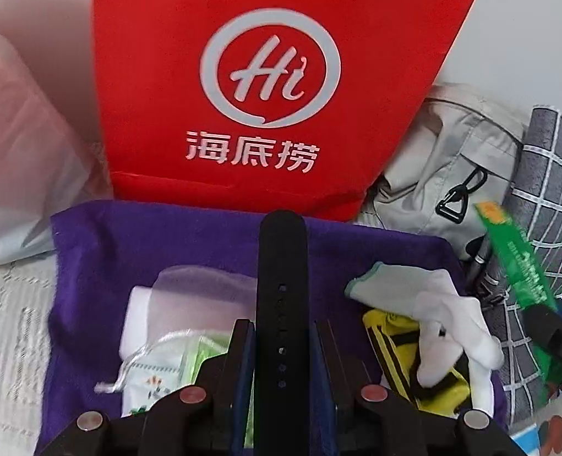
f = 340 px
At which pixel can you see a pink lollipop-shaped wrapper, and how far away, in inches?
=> I can't see the pink lollipop-shaped wrapper here.
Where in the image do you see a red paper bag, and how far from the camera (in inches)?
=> (265, 70), 7.4 inches
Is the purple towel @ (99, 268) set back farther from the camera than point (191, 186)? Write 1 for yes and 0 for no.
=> 0
